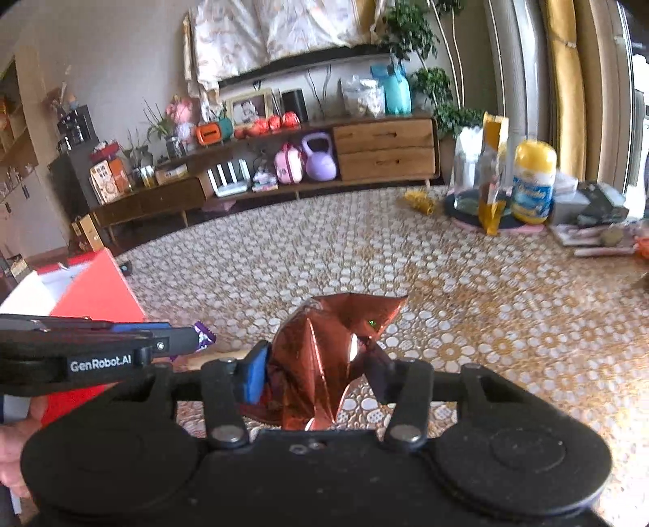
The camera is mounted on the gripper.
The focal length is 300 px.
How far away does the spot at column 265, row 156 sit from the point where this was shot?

~1701 mm.

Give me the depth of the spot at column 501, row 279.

~275 mm.

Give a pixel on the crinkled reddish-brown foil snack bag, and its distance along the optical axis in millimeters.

column 325, row 352, 121 mm

